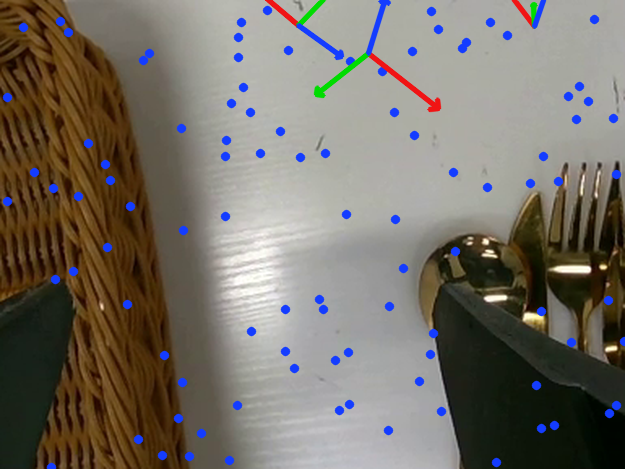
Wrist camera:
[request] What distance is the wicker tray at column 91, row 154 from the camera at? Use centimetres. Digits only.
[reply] 21.9
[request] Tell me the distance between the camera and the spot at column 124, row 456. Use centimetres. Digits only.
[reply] 21.4
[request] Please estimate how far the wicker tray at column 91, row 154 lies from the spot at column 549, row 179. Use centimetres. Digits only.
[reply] 17.2
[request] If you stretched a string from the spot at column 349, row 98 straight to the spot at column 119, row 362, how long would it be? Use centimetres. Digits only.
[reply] 13.8
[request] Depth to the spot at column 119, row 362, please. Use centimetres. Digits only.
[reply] 21.4
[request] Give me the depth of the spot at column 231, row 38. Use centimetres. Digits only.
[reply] 27.2
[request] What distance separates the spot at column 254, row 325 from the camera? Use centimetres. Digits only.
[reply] 27.0
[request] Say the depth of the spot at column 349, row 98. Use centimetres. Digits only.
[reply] 26.4
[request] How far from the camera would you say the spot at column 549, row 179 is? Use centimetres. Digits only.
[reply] 25.2
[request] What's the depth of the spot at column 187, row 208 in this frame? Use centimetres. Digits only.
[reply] 27.4
